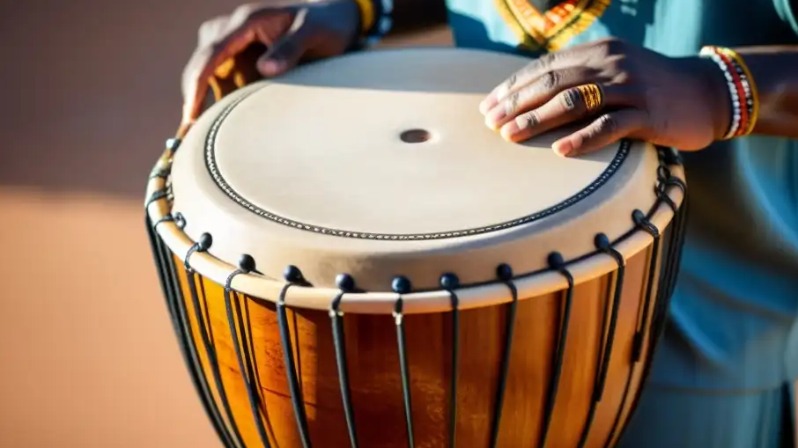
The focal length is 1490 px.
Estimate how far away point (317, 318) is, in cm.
100.9
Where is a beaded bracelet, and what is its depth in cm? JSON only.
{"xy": [737, 90], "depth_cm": 110.5}
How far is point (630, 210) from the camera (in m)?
1.048
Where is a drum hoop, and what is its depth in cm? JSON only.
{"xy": [416, 297], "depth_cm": 98.4}
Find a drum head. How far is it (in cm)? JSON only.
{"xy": [395, 174], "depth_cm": 106.9}
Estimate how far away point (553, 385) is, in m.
1.073
